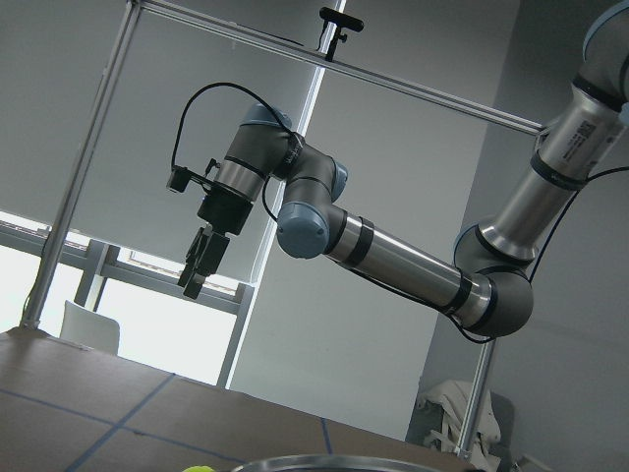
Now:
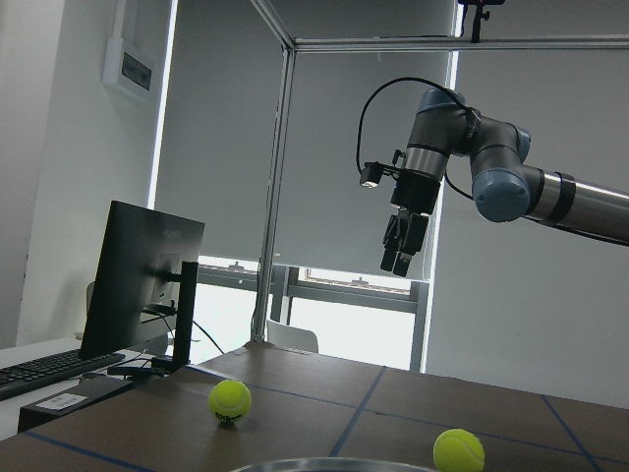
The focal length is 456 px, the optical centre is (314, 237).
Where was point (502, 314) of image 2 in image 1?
[316, 327]
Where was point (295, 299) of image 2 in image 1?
[110, 281]
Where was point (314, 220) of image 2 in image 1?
[148, 201]
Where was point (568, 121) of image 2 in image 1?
[406, 160]
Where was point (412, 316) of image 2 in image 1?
[233, 317]
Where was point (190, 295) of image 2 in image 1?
out of view
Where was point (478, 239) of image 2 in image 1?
hidden
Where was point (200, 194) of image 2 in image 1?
[15, 141]
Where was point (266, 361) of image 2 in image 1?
[29, 355]
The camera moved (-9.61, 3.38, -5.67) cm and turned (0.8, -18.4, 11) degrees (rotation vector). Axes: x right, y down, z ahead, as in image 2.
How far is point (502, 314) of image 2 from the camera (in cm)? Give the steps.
In image 1: (316, 327)
Lens distortion: small
Corrected for the turn = (316, 327) rotated by (-0.8, 18.4, -11) degrees = (487, 323)
Disparity in x = 487 - 502 = -15 px
Pixels from centre = 487 - 314 = 173 px
Depth = (focal length * move right - pixels from centre * move ahead) / disparity = (456 * (-9.61) - 173 * (-5.67)) / (-15) = (-4382.16 - (-980.91)) / (-15) = -3401.25 / (-15) = 226.8 cm
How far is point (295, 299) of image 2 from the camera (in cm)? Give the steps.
In image 1: (110, 281)
Lens distortion: small
Corrected for the turn = (110, 281) rotated by (-0.8, 18.4, -11) degrees = (279, 305)
Disparity in x = 279 - 295 = -16 px
Pixels from centre = 279 - 314 = -35 px
Depth = (focal length * move right - pixels from centre * move ahead) / disparity = (456 * (-9.61) - (-35) * (-5.67)) / (-16) = (-4382.16 - 198.45) / (-16) = -4580.61 / (-16) = 286.3 cm
